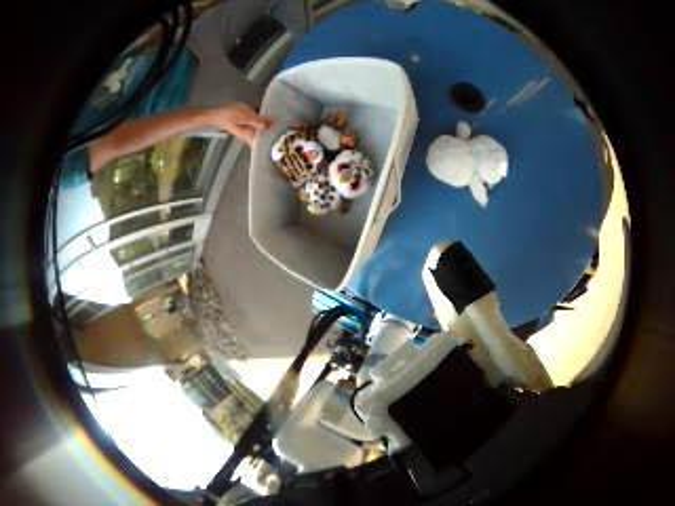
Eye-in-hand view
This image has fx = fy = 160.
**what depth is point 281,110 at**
223 millimetres.

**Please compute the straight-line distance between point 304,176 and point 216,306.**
4973 millimetres.

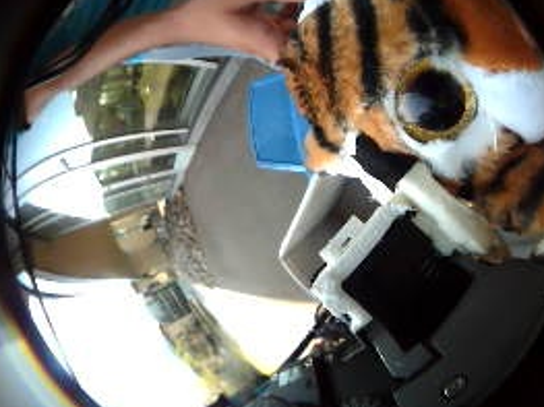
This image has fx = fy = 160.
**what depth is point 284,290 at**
2055 millimetres.

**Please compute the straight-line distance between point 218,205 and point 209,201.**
325 millimetres.

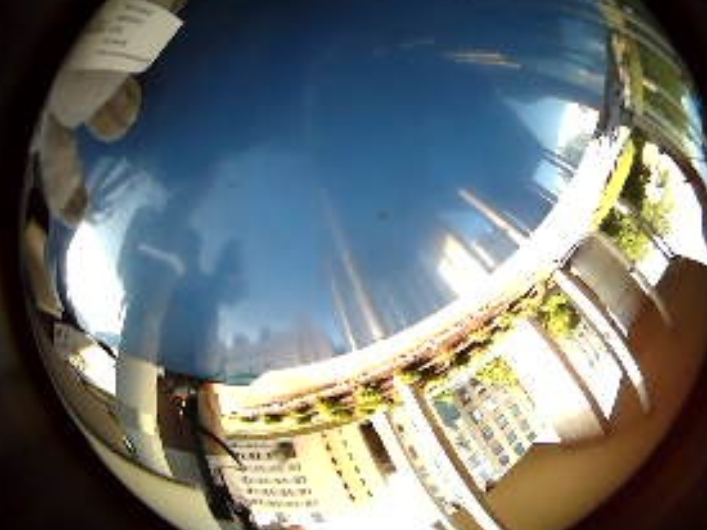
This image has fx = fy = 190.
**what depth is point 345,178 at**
94 millimetres.

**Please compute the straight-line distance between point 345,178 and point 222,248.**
82 millimetres.

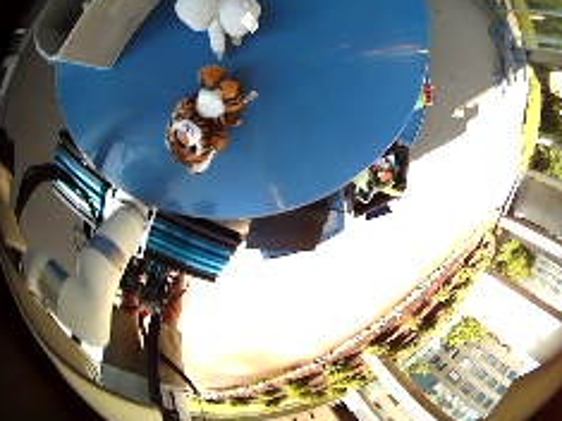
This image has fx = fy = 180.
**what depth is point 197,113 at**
249 millimetres.

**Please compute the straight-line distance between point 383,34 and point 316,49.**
206 millimetres.

